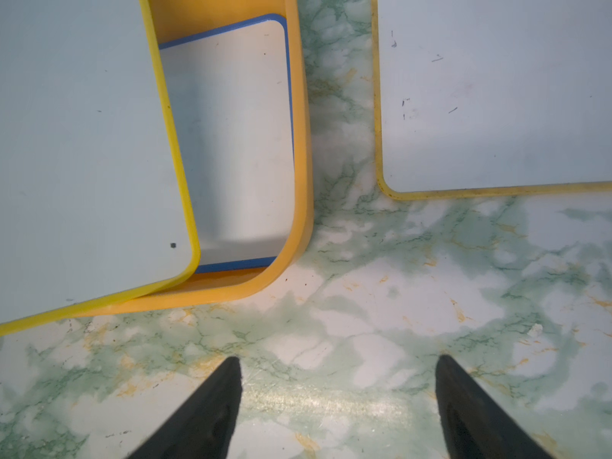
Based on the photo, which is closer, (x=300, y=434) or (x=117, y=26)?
(x=117, y=26)

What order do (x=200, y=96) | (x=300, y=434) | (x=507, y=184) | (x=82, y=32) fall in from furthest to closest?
1. (x=200, y=96)
2. (x=300, y=434)
3. (x=507, y=184)
4. (x=82, y=32)

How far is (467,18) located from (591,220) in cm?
18.0

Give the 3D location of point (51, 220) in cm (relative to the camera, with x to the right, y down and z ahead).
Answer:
(-13.7, -0.5, 15.3)

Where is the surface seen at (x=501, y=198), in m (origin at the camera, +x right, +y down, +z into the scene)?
(0.151, -0.022, 0.184)

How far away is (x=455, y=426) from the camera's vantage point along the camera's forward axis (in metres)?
0.07

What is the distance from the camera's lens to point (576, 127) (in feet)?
0.57

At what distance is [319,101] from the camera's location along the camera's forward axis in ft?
0.76

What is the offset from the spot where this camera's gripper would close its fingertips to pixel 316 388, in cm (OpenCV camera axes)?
(0.0, 6.8, 11.0)

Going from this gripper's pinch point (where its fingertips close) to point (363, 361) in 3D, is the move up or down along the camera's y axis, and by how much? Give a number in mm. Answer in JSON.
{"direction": "down", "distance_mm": 47}

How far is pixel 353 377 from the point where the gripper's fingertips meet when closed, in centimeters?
12.2

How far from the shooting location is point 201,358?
232 mm

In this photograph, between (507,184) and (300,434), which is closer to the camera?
(507,184)

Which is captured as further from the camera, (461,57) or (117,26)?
(461,57)

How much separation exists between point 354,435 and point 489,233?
176 mm

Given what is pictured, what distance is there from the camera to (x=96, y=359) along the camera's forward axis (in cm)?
25.8

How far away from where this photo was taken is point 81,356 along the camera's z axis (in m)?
0.26

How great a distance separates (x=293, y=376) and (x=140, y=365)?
0.14 m

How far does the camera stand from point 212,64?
0.818 ft

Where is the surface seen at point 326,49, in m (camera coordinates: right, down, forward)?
(0.020, -0.155, 0.234)

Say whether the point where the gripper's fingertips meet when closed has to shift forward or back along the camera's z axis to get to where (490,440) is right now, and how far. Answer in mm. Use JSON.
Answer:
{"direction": "back", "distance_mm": 41}

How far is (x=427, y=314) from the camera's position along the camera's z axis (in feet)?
0.62

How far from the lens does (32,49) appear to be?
6.13 inches

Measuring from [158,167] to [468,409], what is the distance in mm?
199

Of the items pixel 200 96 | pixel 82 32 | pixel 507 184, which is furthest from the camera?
pixel 200 96

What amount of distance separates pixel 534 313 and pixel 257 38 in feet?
1.04

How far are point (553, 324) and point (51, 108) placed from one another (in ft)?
1.12
